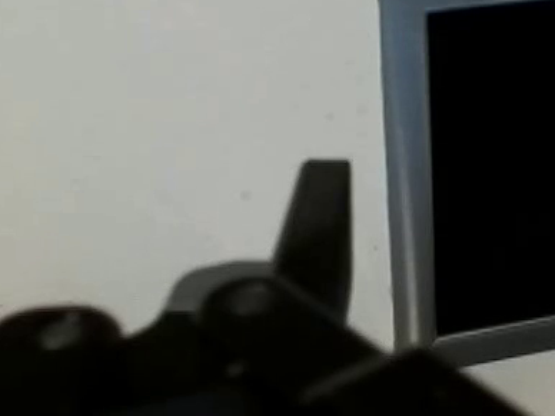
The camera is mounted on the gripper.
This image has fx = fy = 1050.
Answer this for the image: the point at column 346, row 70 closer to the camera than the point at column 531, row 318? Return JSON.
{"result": true}
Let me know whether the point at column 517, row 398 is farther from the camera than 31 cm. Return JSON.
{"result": true}
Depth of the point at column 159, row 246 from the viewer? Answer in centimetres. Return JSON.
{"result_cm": 42.1}
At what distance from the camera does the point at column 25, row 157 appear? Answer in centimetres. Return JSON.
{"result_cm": 39.4}
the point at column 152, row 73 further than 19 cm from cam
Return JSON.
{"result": true}
